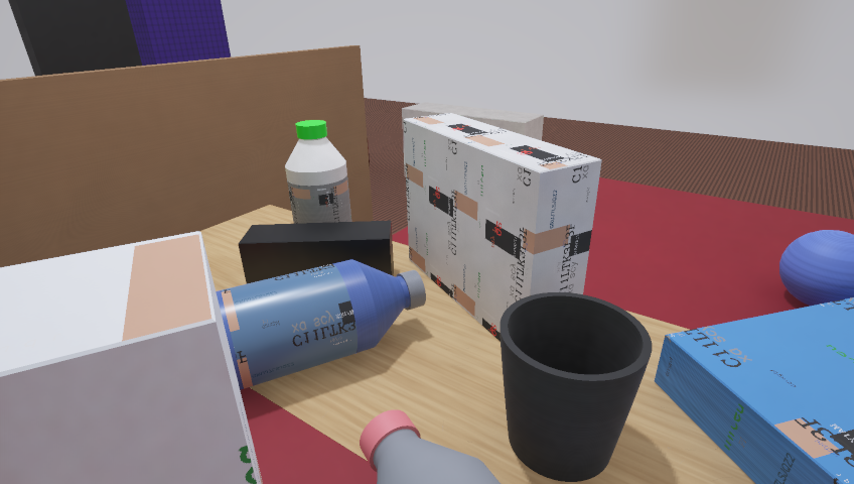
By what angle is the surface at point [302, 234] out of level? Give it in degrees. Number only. 0
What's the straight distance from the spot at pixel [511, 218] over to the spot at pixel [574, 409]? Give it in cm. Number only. 13.7
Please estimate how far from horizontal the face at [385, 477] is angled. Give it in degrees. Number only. 55
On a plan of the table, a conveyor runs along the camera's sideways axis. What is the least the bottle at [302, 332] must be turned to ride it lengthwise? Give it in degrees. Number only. 27
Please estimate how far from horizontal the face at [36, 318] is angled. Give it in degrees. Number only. 0
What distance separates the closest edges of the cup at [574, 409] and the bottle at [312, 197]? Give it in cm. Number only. 26.6
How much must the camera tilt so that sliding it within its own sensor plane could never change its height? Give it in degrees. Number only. 64
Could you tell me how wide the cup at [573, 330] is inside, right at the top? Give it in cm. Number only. 7.0
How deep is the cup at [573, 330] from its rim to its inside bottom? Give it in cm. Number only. 7.6
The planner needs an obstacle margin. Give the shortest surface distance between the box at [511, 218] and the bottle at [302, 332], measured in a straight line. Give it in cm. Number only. 4.3
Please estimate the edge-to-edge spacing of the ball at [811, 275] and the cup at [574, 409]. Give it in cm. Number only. 22.6
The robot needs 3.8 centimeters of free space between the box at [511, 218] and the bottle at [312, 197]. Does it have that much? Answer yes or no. Yes
